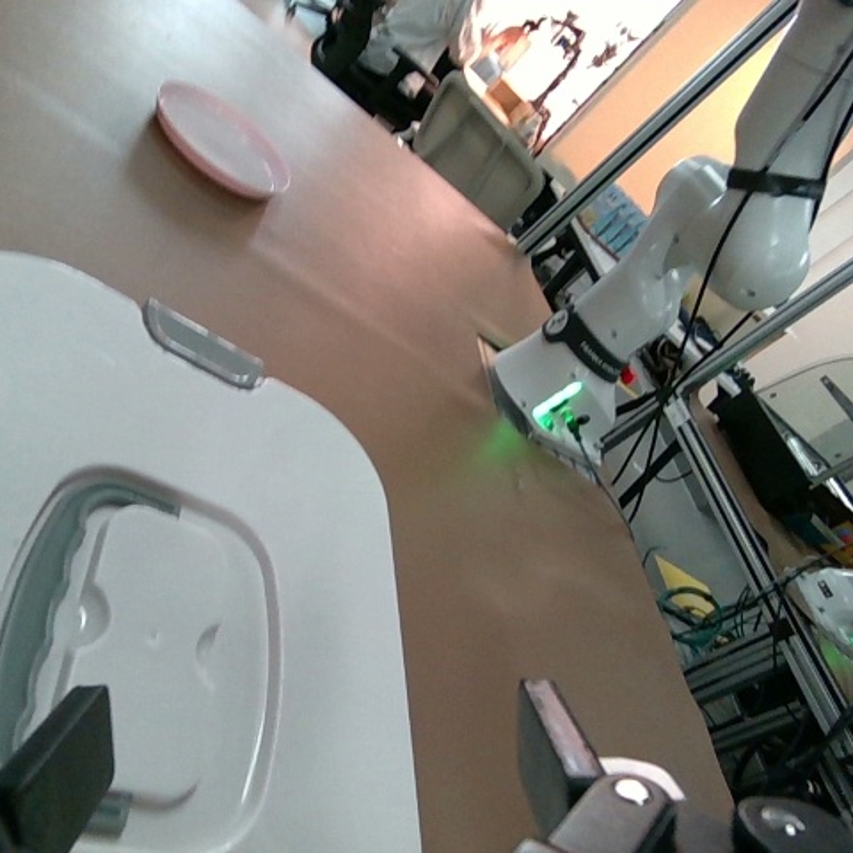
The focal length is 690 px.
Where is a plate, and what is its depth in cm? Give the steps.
Position in the image: (212, 134)
Edge pixels: (164, 84), (274, 194)
Size in the image = √((274 - 164)² + (194 - 84)²) = 156 px
Actual size ≈ 17.8 cm
Depth = focal length × actual size / size in the image = 690 × 17.8 / 156 = 78.7 cm
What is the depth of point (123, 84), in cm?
79.9
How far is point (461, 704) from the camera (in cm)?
54.4
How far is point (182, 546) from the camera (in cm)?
25.2
